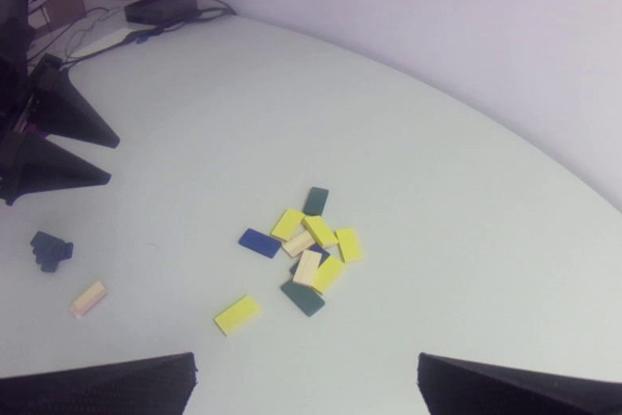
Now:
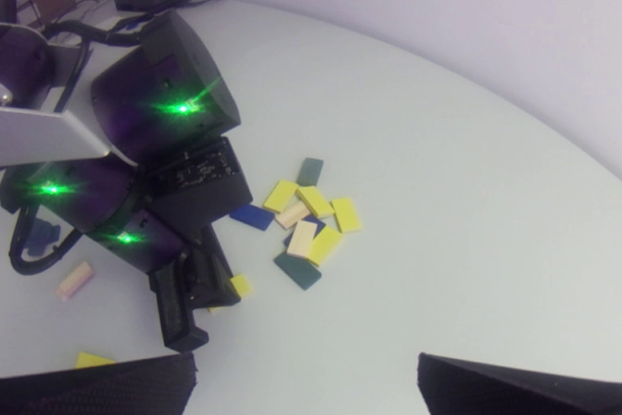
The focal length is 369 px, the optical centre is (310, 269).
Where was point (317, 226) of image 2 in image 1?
[321, 255]
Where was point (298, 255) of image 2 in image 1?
[303, 284]
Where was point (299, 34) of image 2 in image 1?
[307, 57]
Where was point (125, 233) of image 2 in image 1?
moved
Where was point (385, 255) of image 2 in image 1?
[385, 285]
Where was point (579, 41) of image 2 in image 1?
[580, 72]
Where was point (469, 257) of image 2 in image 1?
[464, 287]
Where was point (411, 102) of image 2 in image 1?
[414, 131]
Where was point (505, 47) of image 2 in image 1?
[507, 76]
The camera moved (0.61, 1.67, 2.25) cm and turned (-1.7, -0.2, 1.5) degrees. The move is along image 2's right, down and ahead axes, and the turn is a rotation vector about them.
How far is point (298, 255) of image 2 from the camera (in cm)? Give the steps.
Match in image 1: (303, 284)
Lens distortion: small
With the camera's turn undone = (303, 284) rotated by (1.7, 0.2, -1.5) degrees = (305, 273)
Disparity in y = 273 - 255 = 18 px
Pixels from centre = 273 - 269 = 4 px
Depth = (focal length * move down - pixels from centre * move ahead) / disparity = (369 * 1.67 - 4 * 2.25) / 18 = (616.23 - 9) / 18 = 607.23 / 18 = 33.7 cm
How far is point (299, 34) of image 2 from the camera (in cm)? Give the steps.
Match in image 1: (307, 57)
Lens distortion: too large to triangulate
Depth: about 60.5 cm
